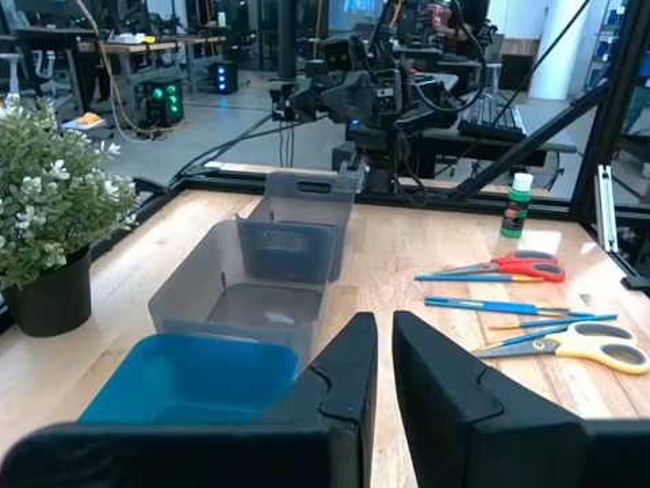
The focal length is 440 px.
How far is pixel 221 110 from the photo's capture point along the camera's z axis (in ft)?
15.691

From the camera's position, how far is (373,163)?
78.2cm

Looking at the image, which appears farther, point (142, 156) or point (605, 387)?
point (142, 156)

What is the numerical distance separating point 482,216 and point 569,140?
1.065ft

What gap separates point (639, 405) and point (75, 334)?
0.542m

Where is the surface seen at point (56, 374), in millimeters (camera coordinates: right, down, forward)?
(-240, 117, 396)

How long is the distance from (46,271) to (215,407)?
198 mm

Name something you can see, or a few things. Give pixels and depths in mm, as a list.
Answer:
- bins [264,271]: 544 mm

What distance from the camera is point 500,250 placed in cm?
64.8

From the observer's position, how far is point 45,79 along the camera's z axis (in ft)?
12.371

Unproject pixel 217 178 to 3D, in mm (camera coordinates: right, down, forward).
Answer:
(-205, -125, 847)

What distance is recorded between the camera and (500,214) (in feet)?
2.535

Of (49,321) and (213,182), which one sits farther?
(213,182)

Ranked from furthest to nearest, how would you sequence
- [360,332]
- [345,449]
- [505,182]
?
[505,182] > [360,332] > [345,449]

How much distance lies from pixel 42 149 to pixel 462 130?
0.882 m

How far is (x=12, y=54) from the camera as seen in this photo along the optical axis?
3524 mm

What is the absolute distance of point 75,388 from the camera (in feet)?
1.259

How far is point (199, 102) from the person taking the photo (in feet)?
16.811
